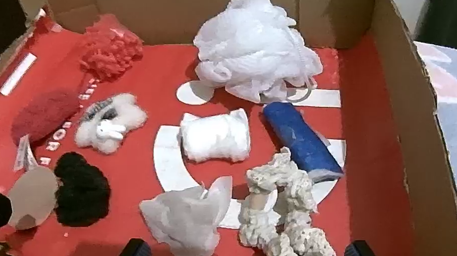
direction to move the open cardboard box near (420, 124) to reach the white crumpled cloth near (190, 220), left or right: left
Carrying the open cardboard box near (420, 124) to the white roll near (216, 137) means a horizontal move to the left in the frame.
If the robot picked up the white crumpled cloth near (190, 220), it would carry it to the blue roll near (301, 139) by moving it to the right in the frame.
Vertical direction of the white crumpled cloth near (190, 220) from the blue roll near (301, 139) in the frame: down
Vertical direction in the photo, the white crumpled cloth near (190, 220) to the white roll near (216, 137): up.
